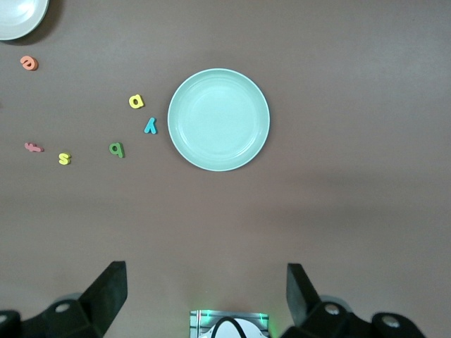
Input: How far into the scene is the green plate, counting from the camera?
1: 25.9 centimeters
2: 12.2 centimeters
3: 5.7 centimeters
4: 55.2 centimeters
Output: 4: 55.2 centimeters
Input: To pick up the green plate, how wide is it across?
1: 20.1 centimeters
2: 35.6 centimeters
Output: 1: 20.1 centimeters
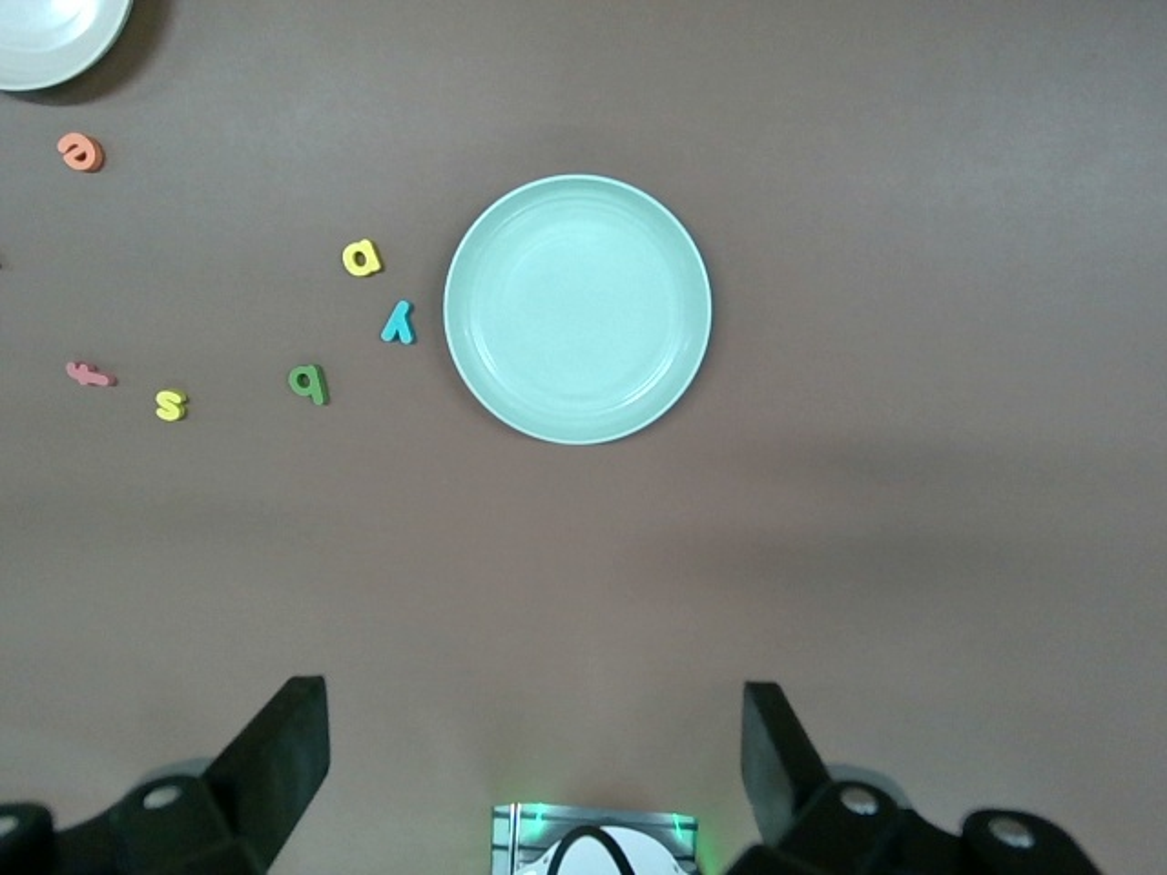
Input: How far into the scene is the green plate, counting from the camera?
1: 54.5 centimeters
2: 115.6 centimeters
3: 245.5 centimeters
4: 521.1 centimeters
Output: 1: 54.5 centimeters
